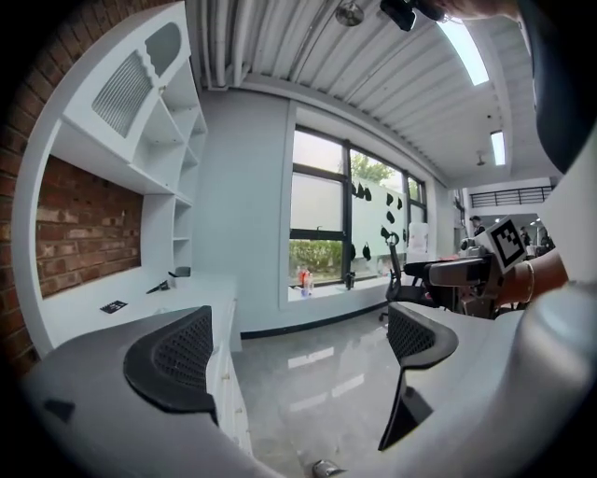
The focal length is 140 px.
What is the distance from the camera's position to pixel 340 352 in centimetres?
109.8

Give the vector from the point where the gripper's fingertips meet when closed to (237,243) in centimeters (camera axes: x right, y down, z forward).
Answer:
(-57.4, -0.6, 104.4)

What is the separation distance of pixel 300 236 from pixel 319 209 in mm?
444

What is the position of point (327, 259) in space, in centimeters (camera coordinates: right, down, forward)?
(33.9, 29.3, 190.8)

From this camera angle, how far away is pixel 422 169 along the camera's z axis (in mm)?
2443

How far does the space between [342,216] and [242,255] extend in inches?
56.26

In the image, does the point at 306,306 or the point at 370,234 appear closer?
the point at 306,306

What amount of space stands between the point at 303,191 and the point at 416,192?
308.6 centimetres

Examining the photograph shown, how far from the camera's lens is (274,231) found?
51.44 inches

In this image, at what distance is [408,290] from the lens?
1351 millimetres

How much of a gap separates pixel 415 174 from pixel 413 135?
1100 millimetres

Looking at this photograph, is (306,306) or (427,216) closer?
(306,306)

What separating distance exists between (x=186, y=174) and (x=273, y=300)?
4.397 ft

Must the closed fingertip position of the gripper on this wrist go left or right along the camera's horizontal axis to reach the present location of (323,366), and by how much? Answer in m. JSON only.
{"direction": "right", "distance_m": 0.160}

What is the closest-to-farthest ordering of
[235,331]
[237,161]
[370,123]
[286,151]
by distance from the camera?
[235,331] → [237,161] → [286,151] → [370,123]

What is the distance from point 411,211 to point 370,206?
55.65 inches

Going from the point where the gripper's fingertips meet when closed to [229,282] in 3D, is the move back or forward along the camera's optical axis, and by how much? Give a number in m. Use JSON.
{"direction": "forward", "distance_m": 0.683}

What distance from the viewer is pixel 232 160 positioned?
1.120 metres

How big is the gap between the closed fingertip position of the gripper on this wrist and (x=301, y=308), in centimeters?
148.5

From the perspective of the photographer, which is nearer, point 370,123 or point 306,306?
point 306,306

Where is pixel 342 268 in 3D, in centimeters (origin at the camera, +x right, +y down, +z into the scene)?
(57.6, 44.7, 198.8)

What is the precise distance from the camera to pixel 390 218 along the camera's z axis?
2406 millimetres

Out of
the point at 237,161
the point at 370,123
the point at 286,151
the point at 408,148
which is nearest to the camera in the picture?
the point at 237,161

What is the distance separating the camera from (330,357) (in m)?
1.041

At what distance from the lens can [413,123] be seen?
1.584 metres

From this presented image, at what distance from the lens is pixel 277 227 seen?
1316 mm

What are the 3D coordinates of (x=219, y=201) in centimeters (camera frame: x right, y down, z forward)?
(-70.7, -31.0, 107.9)
